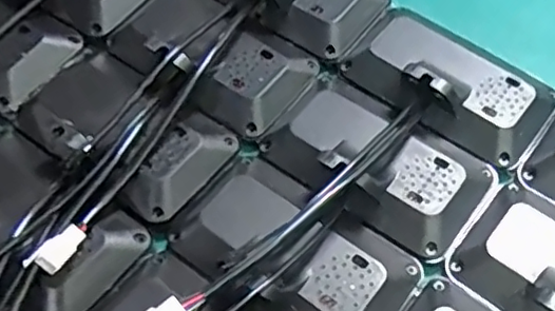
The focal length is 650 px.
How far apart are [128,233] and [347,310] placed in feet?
0.524

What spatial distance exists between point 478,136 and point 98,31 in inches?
12.54

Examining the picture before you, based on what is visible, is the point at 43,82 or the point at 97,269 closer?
the point at 97,269

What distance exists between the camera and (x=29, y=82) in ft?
1.737

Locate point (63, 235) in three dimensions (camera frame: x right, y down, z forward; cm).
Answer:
(-13.3, 5.1, 42.3)

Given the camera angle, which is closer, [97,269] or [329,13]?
[97,269]

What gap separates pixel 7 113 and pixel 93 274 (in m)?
0.171

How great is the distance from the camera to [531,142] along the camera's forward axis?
1.530 ft

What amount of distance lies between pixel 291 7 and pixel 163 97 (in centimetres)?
13.1

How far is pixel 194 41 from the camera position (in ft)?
1.635

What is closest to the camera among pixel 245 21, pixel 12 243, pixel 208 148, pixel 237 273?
pixel 237 273

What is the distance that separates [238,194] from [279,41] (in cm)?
16.3

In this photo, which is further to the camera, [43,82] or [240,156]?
[43,82]

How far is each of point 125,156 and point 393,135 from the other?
0.608 ft

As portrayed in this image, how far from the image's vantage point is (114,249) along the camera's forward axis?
1.434 ft

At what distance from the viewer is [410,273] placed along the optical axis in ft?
1.372

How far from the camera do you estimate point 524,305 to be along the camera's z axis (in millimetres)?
396

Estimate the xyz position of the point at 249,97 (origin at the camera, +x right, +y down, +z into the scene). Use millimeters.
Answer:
(-20, -43, 497)

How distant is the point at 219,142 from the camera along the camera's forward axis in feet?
1.572

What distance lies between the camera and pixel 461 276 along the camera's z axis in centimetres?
41.6

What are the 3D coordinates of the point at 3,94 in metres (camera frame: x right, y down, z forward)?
(-0.206, -0.045, 0.528)

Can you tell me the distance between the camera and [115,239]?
441 mm

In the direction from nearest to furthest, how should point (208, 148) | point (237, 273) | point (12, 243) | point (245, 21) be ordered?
point (237, 273) < point (12, 243) < point (208, 148) < point (245, 21)
